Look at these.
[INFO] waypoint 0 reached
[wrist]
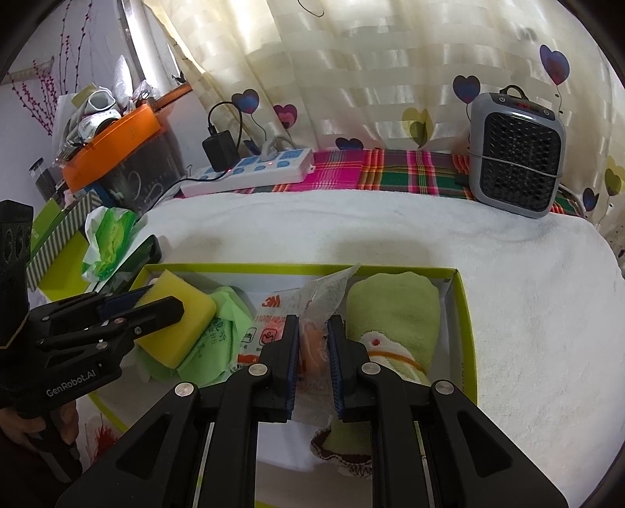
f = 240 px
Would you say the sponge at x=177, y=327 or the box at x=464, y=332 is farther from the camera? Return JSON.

{"estimate": "sponge"}

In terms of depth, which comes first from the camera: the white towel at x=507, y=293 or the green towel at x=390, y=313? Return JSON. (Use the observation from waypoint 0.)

{"estimate": "green towel"}

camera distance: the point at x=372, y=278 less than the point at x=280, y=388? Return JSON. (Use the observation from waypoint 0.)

{"estimate": false}

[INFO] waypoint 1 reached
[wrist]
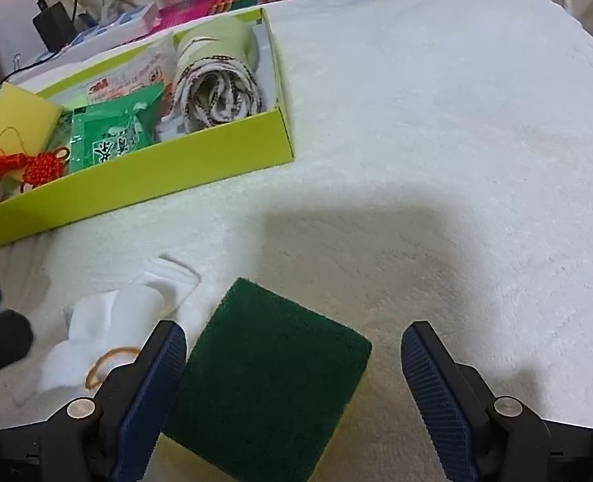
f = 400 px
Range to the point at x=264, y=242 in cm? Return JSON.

{"estimate_cm": 17.6}

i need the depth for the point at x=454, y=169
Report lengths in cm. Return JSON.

{"estimate_cm": 17.8}

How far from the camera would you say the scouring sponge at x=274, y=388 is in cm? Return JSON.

{"estimate_cm": 10.6}

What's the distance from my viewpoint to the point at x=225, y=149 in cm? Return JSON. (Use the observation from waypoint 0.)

{"estimate_cm": 35.8}

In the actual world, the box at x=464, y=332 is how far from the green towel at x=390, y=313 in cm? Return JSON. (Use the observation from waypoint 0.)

{"estimate_cm": 4.7}

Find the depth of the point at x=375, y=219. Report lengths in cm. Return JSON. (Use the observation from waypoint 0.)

{"estimate_cm": 23.5}

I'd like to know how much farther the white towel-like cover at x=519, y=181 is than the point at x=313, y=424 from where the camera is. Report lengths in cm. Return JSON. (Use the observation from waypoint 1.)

{"estimate_cm": 6.3}

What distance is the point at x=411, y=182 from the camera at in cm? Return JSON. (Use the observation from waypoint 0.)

{"estimate_cm": 28.3}

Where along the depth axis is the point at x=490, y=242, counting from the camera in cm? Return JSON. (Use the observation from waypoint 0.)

{"estimate_cm": 18.2}

